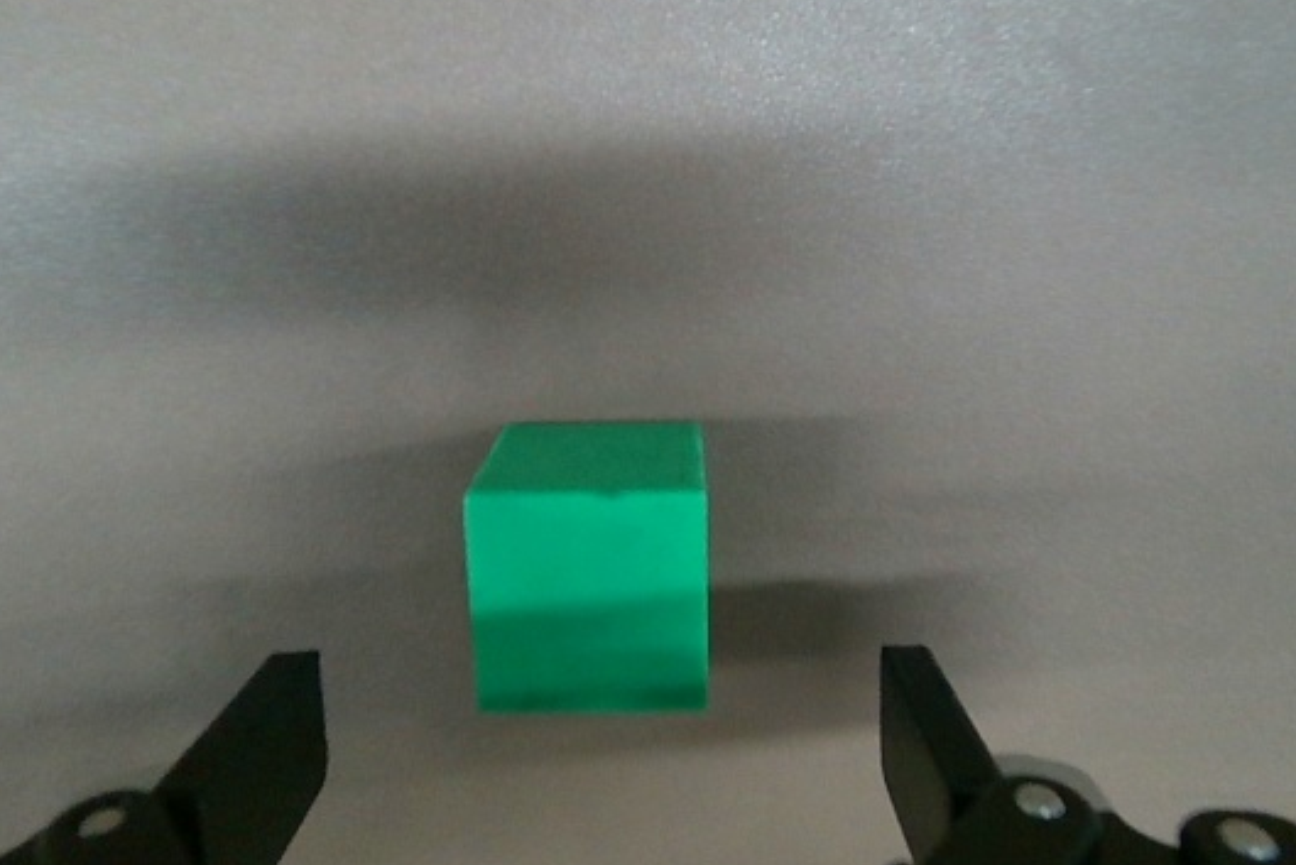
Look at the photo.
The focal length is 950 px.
The green cube near (594,562) is how far from the camera?
about 13.8cm
how wide would u say the green cube near (594,562) is
about 3.5cm
